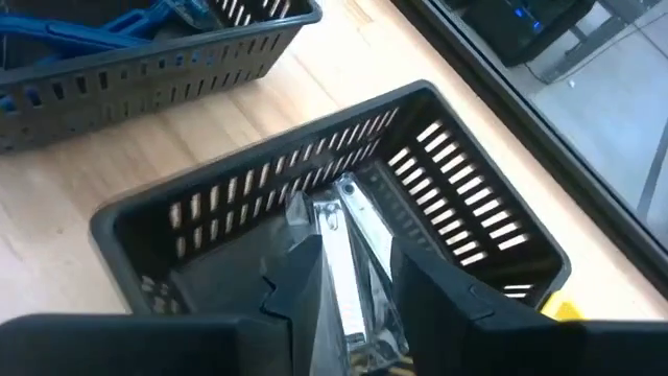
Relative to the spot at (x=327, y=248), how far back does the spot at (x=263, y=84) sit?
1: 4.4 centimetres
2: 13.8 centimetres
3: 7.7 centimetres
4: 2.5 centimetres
1
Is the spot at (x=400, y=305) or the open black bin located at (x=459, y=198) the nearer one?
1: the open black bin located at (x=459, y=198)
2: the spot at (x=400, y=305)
2
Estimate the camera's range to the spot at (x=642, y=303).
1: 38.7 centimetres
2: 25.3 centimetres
2
